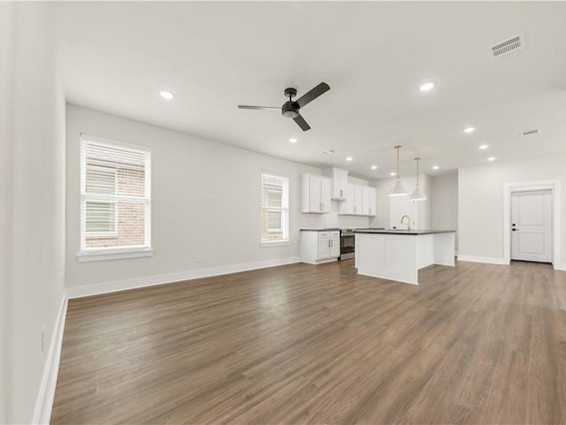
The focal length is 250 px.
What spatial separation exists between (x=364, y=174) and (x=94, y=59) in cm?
775

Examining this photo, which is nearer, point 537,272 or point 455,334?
point 455,334

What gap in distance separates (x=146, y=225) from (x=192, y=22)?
129 inches

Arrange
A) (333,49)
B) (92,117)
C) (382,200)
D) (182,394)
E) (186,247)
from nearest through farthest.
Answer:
(182,394)
(333,49)
(92,117)
(186,247)
(382,200)

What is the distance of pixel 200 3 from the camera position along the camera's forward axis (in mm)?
1888

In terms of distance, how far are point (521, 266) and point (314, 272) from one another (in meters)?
5.29

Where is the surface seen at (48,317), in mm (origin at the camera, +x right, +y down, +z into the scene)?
(-1703, 766, 1828)

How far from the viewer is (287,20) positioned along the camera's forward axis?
79.9 inches

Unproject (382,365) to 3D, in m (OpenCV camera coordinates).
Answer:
(0.77, 1.19, 1.90)

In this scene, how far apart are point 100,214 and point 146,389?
311 centimetres

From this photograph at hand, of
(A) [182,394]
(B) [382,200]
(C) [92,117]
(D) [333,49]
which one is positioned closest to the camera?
(A) [182,394]

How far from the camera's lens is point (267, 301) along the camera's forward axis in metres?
3.40

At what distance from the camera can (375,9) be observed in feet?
6.24

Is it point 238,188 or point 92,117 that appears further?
point 238,188

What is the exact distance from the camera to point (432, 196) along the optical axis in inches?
349

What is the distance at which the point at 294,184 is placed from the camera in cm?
677

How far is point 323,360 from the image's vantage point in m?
1.96

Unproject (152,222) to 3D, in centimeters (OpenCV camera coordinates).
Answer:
(-224, 18, 430)

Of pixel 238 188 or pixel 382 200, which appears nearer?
pixel 238 188

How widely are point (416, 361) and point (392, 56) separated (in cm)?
279

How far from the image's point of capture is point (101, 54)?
8.11 ft

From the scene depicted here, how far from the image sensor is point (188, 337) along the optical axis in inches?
93.8

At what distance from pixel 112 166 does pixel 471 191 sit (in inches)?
343
